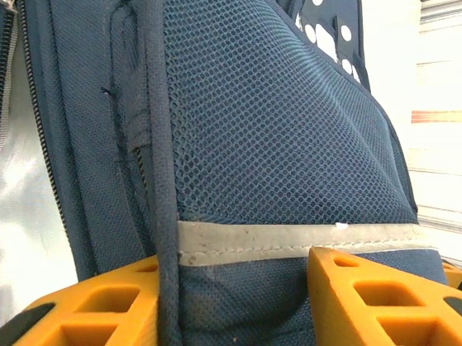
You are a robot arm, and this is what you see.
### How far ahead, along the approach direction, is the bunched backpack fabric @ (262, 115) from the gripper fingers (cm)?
1.9 cm

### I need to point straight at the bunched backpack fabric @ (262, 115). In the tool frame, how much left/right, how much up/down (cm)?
0.3 cm right, 4.0 cm up

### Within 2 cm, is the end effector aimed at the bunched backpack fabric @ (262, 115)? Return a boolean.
false

